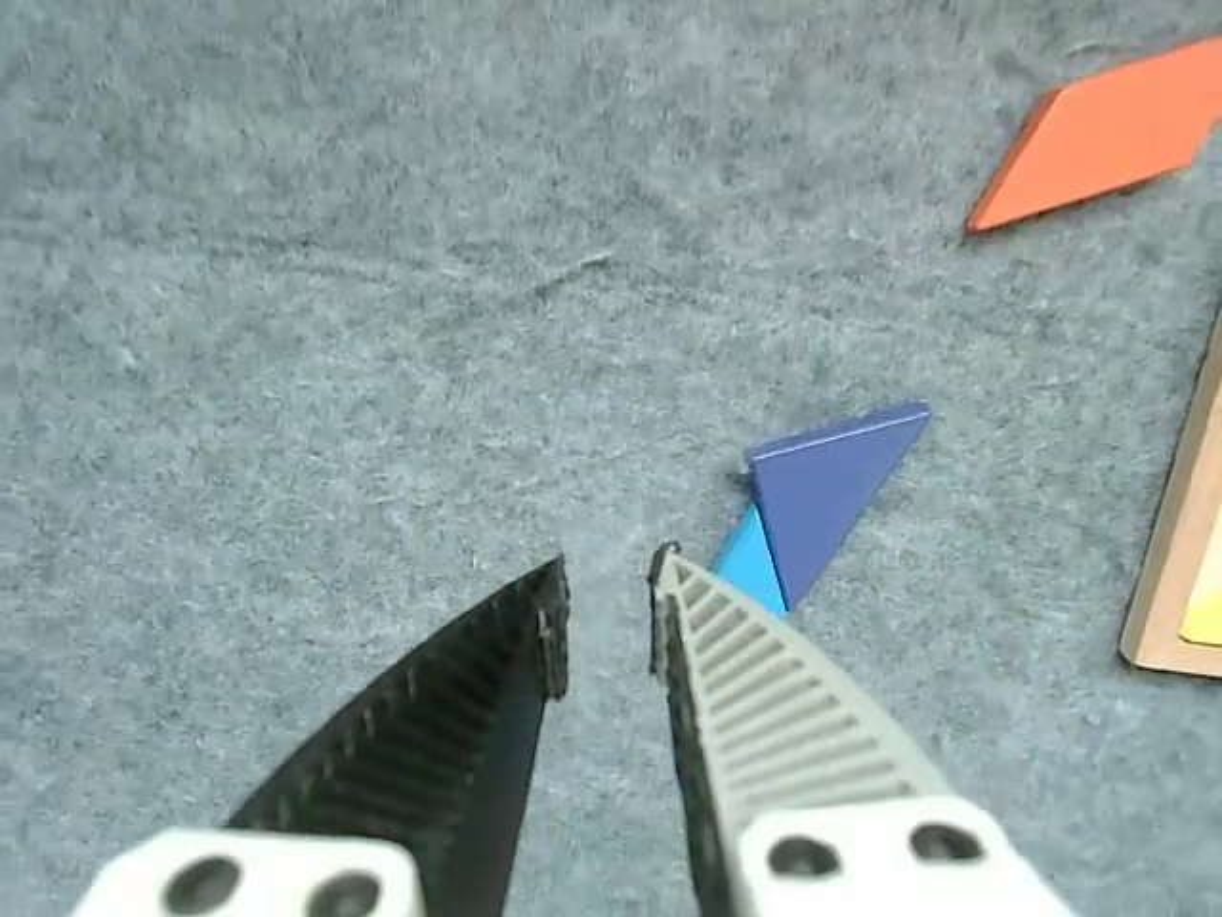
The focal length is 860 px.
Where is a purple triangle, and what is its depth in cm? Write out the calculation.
Position in the image: (823, 484)
Edge pixels: (768, 442), (863, 510)
Size in the image = √((863 - 768)² + (510 - 442)²) = 117 px
Actual size ≈ 3.0 cm
Depth = focal length × actual size / size in the image = 860 × 3.0 / 117 = 22.1 cm
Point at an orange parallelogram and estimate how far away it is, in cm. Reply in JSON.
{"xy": [1108, 130], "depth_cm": 19.6}
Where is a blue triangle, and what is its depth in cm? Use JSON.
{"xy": [751, 564], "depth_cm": 23.0}
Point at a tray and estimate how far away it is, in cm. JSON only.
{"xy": [1161, 593], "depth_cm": 22.8}
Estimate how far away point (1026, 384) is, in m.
0.221
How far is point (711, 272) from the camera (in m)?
0.215
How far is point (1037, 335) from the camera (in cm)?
21.7
